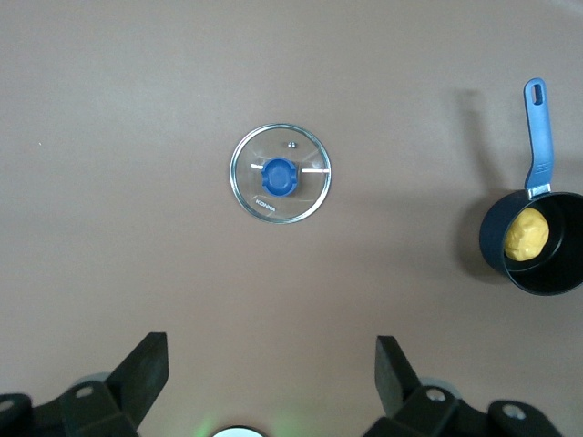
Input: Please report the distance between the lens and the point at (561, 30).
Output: 56.9 cm.
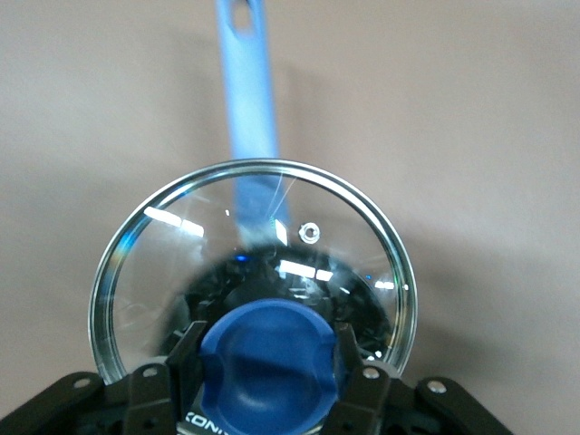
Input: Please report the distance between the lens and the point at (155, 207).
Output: 17.6 cm.
